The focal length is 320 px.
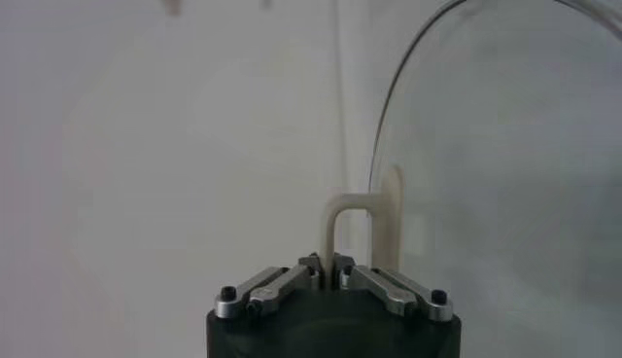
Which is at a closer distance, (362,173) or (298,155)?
(362,173)

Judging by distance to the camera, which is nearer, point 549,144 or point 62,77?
point 549,144

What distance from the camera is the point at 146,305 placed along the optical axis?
52.6 cm

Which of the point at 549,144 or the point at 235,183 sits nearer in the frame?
the point at 549,144

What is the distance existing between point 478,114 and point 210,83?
1.391 feet

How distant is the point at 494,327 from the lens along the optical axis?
0.738 ft

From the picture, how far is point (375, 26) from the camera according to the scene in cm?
37.8

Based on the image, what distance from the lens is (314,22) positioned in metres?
0.525

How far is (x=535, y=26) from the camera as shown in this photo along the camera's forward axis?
16.9 centimetres

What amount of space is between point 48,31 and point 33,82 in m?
0.081

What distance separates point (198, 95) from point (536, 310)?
0.505 meters

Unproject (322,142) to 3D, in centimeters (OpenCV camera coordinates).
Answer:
(1.6, -6.3, 53.9)

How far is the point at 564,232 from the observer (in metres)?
0.166

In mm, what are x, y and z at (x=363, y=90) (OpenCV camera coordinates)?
(71, -123, 442)

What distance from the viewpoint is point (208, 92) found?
20.39 inches

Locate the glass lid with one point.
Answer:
(486,146)

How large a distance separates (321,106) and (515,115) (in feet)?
1.225

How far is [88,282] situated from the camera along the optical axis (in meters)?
0.516
